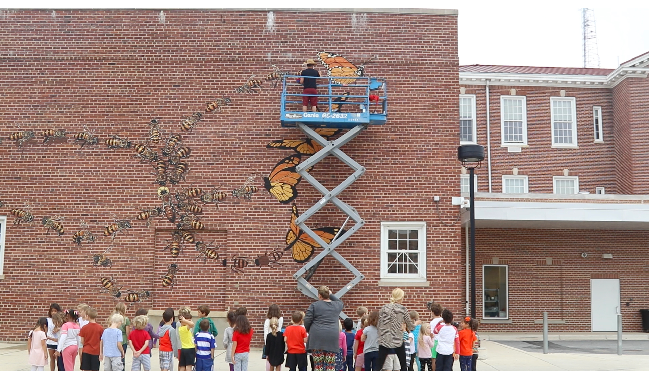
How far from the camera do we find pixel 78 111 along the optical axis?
54.7 feet

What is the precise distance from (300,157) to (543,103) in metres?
17.5

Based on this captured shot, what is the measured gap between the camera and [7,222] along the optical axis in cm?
1650

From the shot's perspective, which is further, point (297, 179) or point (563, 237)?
point (563, 237)

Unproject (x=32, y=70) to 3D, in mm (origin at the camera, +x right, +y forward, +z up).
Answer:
(-7881, 16922, 3224)

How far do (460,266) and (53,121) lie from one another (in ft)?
38.0

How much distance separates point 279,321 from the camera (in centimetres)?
1184

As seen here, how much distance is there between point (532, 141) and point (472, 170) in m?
15.9

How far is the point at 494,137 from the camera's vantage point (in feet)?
96.5

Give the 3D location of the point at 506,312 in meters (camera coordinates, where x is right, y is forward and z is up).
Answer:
(6.84, 23.50, -4.62)

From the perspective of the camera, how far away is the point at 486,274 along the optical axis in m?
23.7

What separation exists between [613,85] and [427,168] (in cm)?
1800

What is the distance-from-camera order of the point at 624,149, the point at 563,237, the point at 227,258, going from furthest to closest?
the point at 624,149 → the point at 563,237 → the point at 227,258

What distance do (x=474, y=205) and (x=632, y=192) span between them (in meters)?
14.6

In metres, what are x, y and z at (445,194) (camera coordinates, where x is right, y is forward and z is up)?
(3.15, 16.33, -0.13)

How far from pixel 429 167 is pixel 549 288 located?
9884 mm

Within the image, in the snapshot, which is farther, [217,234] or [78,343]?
[217,234]

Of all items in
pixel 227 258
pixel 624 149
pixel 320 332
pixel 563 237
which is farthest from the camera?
pixel 624 149

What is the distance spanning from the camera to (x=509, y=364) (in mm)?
13594

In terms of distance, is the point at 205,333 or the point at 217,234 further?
the point at 217,234

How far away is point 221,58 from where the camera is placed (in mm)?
16703

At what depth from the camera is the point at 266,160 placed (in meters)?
16.3

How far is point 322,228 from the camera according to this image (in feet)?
52.5
